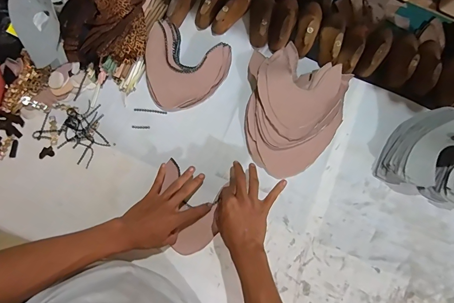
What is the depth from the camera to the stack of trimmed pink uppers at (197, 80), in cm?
63.1
